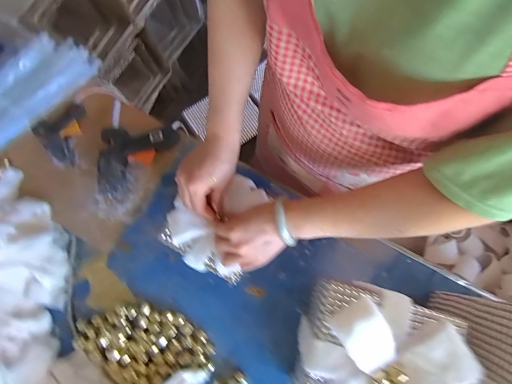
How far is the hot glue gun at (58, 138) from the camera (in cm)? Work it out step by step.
Edge pixels: (71, 102), (71, 167)
Real span ≈ 15.2 cm
Span in pixels = 167 − 102 = 65 px
Focal length ≈ 290 px
Distance = focal length × real span / span in pixels = 290 × 15.2 / 65 = 67.8 cm
